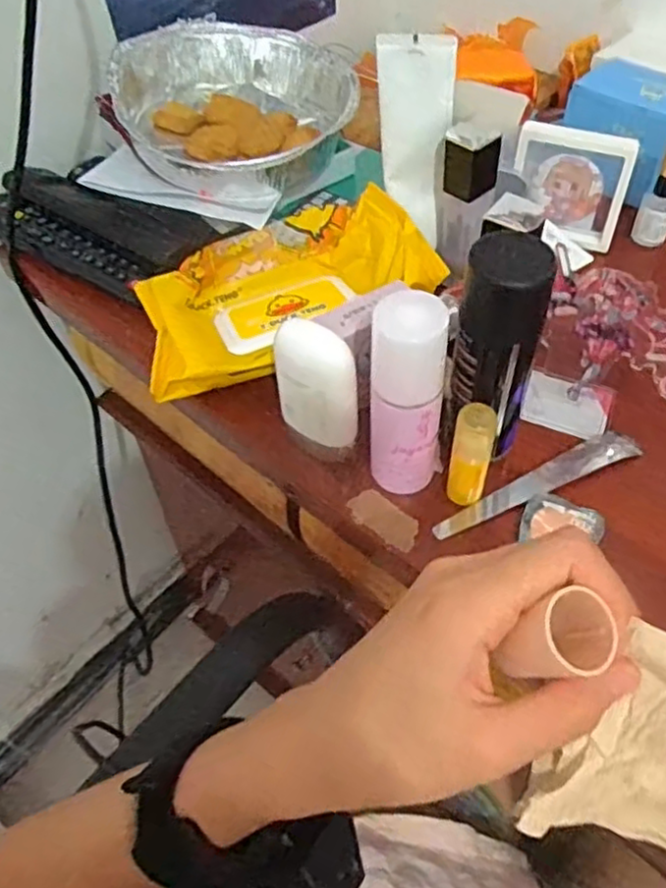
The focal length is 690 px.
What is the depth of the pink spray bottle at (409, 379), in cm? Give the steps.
Opposite edges: (411, 289), (400, 494)
True size: about 10.9 cm
Size in the image = sqrt((411 - 400)^2 + (494 - 289)^2) = 205 px
Depth = focal length * true size / size in the image = 690 * 10.9 / 205 = 36.7 cm
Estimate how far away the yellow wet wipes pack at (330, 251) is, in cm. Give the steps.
Opposite edges: (149, 387), (432, 246)
True size: about 21.7 cm
Size in the image = sqrt((432 - 149)^2 + (387 - 246)^2) = 316 px
Depth = focal length * true size / size in the image = 690 * 21.7 / 316 = 47.4 cm
